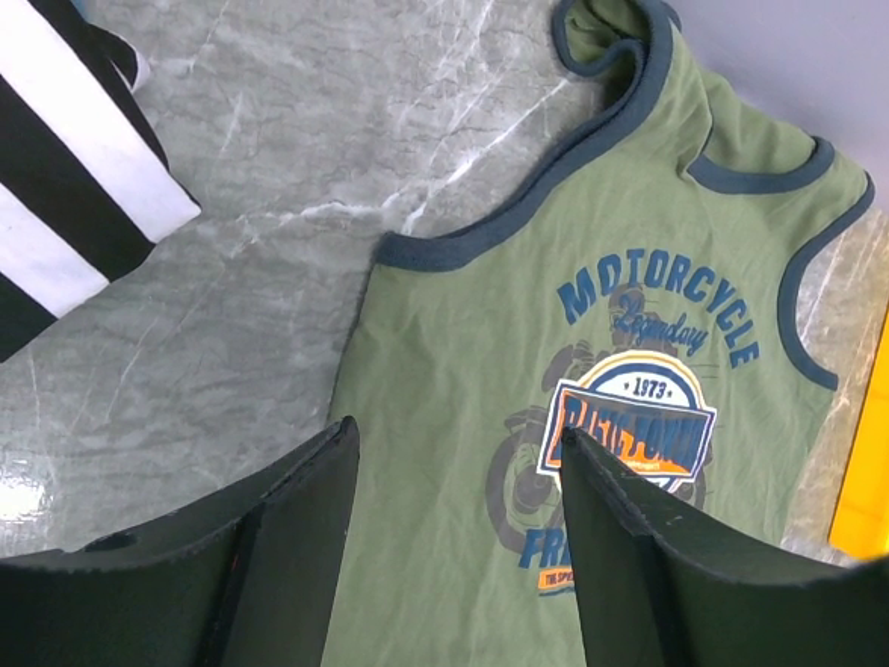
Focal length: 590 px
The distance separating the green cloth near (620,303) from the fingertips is 11.1 in.
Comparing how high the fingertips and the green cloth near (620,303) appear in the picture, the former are lower.
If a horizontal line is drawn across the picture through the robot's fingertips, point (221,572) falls below it.
